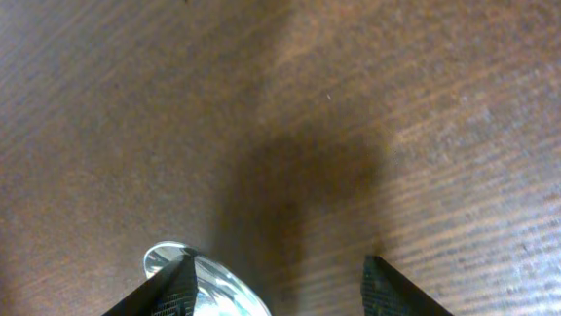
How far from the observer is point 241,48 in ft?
0.357

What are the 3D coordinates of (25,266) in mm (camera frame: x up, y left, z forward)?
(-56, 130, 159)

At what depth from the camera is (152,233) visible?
12.8cm

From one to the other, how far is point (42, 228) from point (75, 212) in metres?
0.026

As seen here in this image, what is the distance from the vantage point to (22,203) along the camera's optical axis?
6.15 inches

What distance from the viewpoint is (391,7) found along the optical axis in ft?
0.300

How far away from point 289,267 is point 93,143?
0.100m

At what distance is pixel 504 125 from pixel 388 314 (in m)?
0.058

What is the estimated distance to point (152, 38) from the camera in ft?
0.398

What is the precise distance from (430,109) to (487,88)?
0.015 metres

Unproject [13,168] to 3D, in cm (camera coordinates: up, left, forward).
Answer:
(-0.5, 13.6, 15.7)

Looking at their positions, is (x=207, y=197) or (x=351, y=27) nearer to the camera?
(x=351, y=27)

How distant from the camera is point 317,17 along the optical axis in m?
0.099

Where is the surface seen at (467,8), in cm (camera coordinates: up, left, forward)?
(4.0, -5.1, 8.5)

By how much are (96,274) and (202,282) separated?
0.193ft

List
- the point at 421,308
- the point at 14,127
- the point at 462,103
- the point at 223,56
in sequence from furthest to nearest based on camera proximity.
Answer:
the point at 14,127
the point at 223,56
the point at 462,103
the point at 421,308

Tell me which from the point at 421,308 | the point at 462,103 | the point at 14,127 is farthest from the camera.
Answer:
the point at 14,127

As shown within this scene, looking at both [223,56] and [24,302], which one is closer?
[223,56]

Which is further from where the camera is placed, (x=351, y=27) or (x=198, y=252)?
(x=198, y=252)

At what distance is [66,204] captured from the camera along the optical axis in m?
0.145

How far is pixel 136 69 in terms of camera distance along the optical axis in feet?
0.410

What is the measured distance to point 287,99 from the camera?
10.4 centimetres
